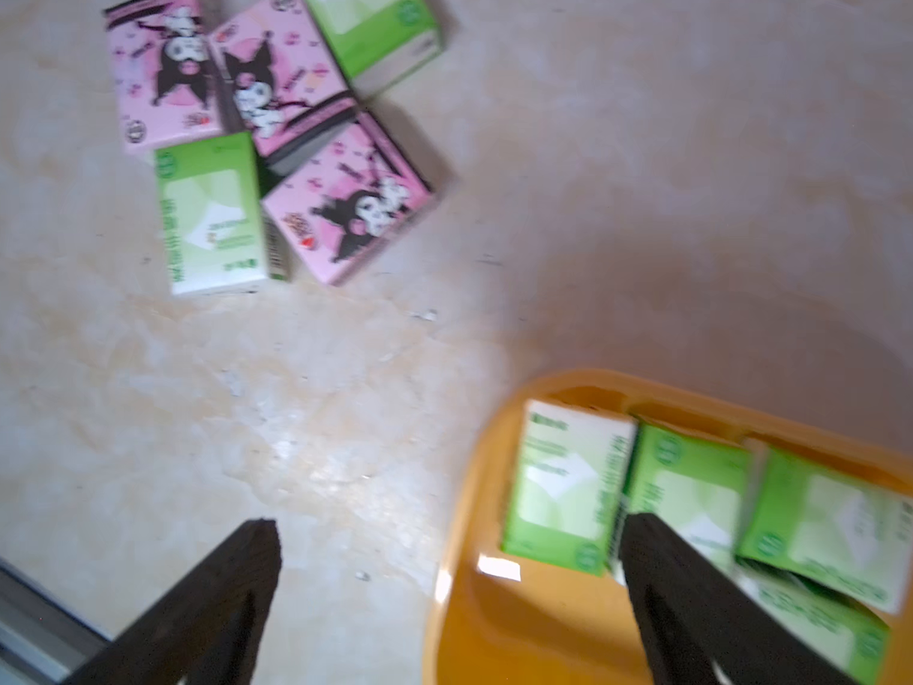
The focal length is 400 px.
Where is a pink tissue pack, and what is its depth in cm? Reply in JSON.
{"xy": [295, 101], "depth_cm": 20.5}
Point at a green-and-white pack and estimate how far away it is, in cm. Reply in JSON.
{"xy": [575, 448], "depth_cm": 18.7}
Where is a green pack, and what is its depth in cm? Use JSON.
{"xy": [367, 5], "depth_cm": 20.6}
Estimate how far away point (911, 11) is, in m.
0.223
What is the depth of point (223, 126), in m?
0.215
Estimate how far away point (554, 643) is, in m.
0.219
